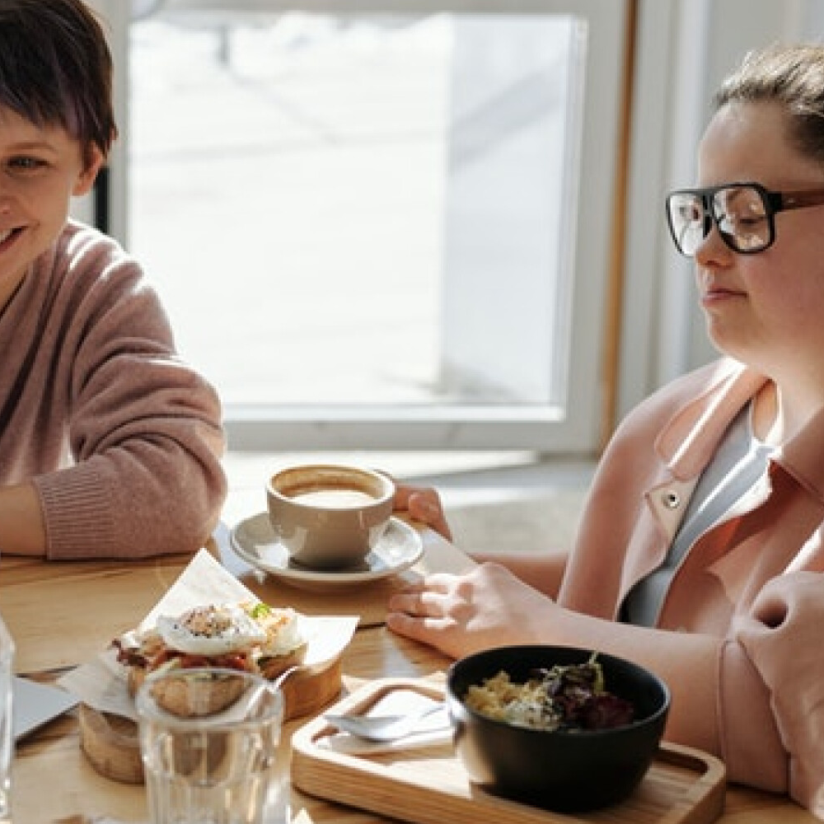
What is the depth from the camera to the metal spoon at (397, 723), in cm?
132.2
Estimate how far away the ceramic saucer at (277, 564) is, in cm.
170.2
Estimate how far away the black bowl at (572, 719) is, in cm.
120.3
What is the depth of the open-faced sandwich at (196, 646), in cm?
137.9
